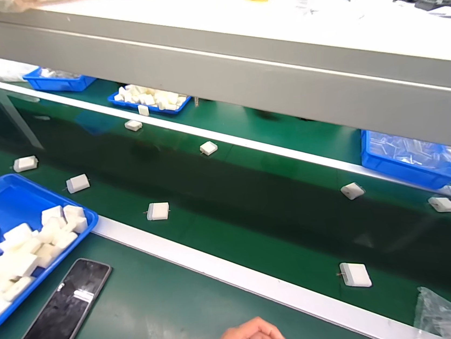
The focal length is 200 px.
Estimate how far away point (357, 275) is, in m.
0.422
